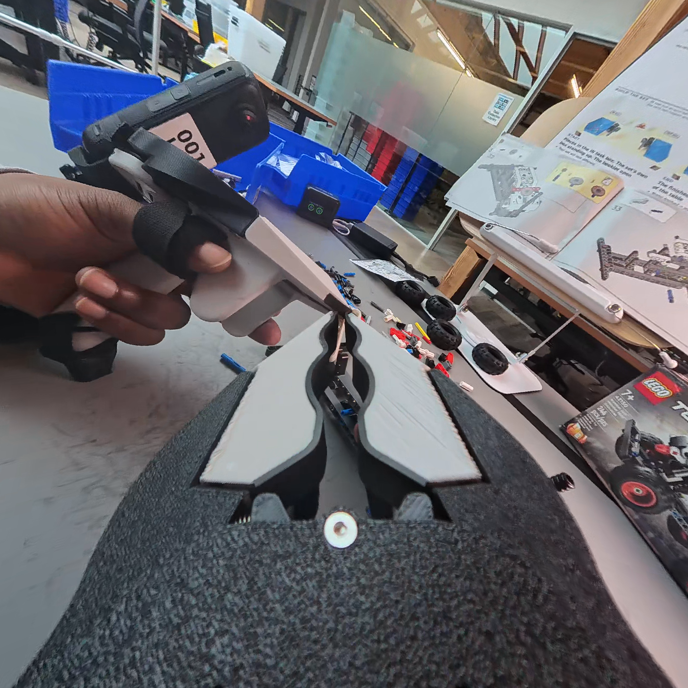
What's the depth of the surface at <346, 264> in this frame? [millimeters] ~518 mm.
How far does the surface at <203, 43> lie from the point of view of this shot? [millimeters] ~2674 mm.
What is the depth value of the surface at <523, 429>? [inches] ~14.8 in.
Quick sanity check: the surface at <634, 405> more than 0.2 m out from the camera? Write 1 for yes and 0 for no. 1
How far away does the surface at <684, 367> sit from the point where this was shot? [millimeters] ~1789 mm.
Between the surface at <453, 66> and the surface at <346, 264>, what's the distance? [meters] ~4.833 m.
